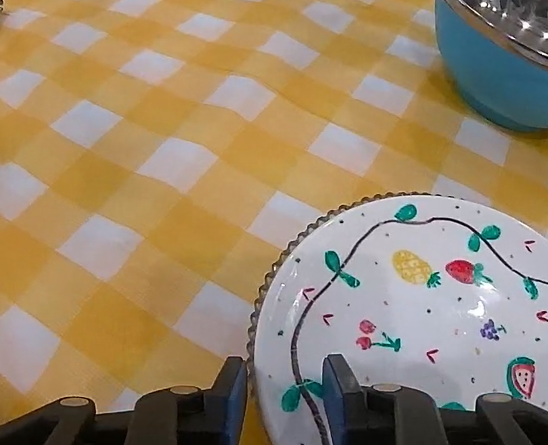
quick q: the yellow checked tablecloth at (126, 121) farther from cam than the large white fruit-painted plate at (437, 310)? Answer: Yes
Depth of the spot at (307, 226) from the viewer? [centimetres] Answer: 19.4 centimetres
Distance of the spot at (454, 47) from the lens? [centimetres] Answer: 23.8 centimetres
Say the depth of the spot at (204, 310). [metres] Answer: 0.188 metres
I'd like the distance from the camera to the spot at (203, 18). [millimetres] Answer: 307 millimetres
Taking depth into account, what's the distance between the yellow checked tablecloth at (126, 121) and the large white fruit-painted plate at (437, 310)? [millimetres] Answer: 172 millimetres
